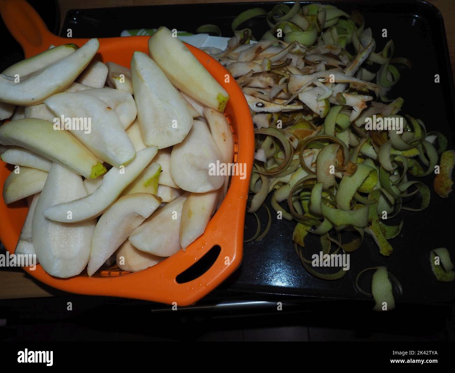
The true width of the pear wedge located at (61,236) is 4.9 centimeters.
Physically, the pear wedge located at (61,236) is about 8.7 centimeters in length.
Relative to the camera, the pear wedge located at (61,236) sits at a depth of 43.6 centimeters.
